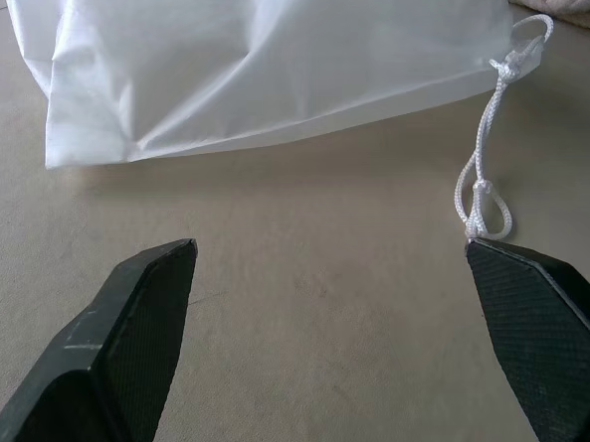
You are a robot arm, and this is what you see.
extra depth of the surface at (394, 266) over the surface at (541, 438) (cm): 9.9
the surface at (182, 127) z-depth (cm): 17.6
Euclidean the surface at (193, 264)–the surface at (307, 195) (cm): 9.9
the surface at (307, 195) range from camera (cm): 18.9
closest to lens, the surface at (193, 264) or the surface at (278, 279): surface at (193, 264)
